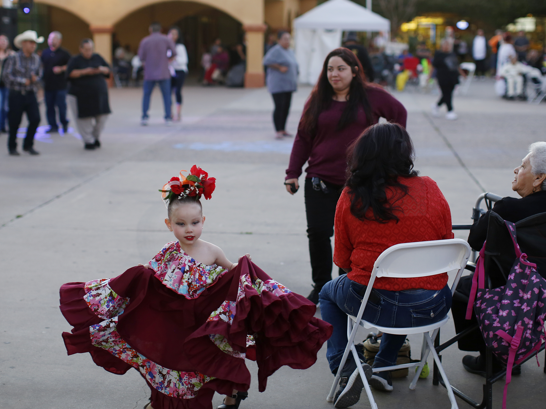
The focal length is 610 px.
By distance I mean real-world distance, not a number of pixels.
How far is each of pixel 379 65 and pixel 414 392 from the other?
60.4ft

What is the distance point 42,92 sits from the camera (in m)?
16.8

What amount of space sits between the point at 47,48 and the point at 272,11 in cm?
1691

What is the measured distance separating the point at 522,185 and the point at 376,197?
798 mm

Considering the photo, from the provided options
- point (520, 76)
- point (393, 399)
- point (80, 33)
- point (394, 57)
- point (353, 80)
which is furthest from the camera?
point (80, 33)

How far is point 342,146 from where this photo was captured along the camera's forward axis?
152 inches

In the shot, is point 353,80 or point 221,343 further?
point 353,80

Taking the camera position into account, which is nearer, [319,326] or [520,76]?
[319,326]

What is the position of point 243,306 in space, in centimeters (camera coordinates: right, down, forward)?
(-12, 41, 246)

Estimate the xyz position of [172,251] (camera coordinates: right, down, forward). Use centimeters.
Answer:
(-45, 21, 272)

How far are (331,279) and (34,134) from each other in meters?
6.95

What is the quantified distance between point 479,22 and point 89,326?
131 feet

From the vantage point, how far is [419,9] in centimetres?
3801

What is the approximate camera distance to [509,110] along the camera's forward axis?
15.0 meters

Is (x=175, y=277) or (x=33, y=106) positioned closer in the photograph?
(x=175, y=277)

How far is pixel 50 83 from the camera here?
1075 cm

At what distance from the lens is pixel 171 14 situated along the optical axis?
28792 mm

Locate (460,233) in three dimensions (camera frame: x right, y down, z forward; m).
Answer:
(1.75, 0.28, 5.67)

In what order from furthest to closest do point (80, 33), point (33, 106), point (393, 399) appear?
point (80, 33) → point (33, 106) → point (393, 399)

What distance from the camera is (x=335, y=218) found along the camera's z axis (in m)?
2.91

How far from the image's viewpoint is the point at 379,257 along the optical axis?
2.56 metres

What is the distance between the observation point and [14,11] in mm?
13401

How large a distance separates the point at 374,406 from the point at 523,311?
2.51 feet
